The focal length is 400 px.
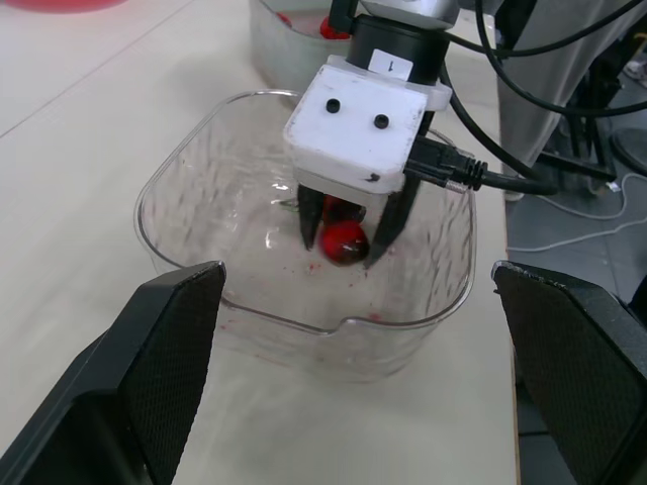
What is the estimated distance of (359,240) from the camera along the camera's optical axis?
0.819ft

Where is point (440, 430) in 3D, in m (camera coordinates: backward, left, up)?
(-0.205, -0.060, -0.098)

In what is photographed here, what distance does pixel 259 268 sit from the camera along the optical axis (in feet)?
0.832

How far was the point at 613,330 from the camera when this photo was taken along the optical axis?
64 mm

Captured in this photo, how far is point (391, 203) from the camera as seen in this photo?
22.6 cm

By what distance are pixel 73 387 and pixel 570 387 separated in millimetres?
81

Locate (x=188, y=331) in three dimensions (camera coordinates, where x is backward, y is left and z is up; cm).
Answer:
(-7.7, 2.6, -1.7)

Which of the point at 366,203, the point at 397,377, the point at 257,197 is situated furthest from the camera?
the point at 257,197

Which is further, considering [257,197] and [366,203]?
[257,197]

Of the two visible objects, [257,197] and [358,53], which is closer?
[358,53]

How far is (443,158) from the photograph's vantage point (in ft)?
0.503

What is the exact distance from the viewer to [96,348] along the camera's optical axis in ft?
0.201

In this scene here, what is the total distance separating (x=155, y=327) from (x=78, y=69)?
0.415 meters

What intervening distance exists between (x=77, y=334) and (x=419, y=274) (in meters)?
0.205

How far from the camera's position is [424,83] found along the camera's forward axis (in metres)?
0.190

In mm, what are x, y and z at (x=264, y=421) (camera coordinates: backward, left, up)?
(-196, 30, -88)

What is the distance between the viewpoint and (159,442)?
0.064m

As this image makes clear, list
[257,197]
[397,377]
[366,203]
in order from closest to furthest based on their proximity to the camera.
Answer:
[366,203] < [397,377] < [257,197]

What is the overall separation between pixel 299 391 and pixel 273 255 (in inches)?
3.59

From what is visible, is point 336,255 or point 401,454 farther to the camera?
point 336,255

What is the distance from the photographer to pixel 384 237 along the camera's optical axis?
24.0cm

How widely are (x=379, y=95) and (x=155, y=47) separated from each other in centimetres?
36.4
